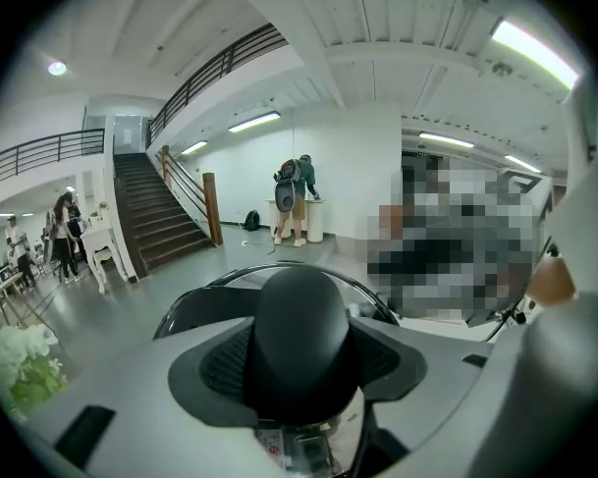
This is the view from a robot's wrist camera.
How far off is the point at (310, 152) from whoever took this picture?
2.633 m

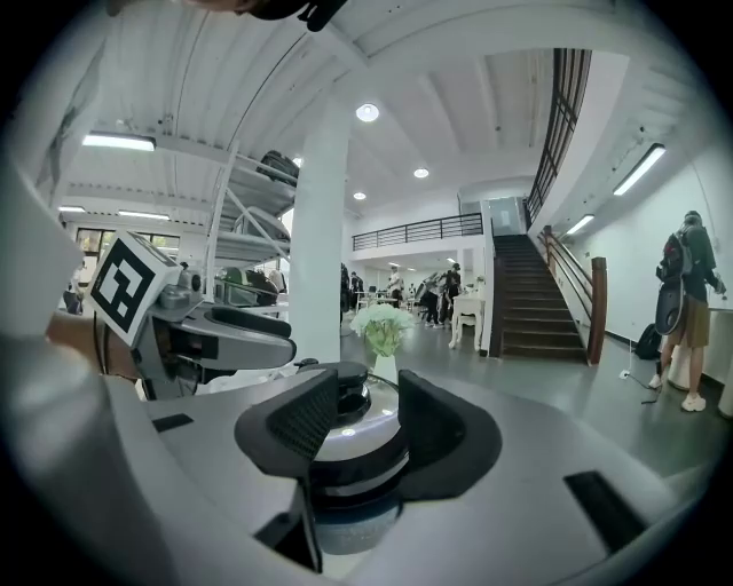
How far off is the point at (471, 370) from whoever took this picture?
1.696 m

